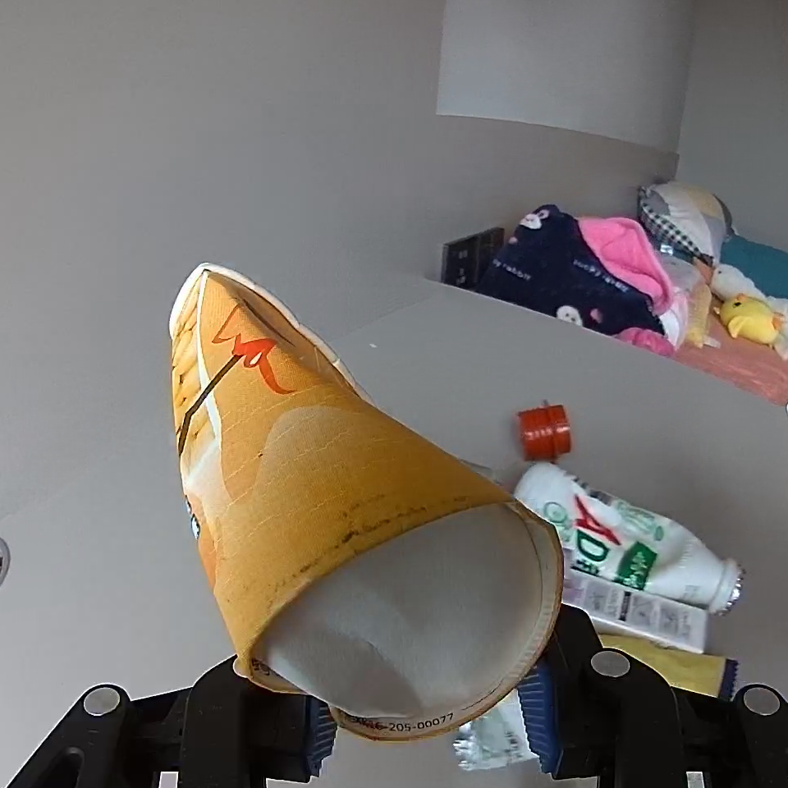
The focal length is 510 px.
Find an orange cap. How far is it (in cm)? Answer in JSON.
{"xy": [545, 431], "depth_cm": 32.7}
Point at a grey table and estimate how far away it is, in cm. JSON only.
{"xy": [662, 394], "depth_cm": 44.5}
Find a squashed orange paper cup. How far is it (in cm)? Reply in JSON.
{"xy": [342, 525], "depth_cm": 6.0}
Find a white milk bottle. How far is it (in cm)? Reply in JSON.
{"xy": [629, 550], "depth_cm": 25.3}
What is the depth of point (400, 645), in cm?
6.6
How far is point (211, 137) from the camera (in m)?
0.29
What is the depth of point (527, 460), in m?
0.35
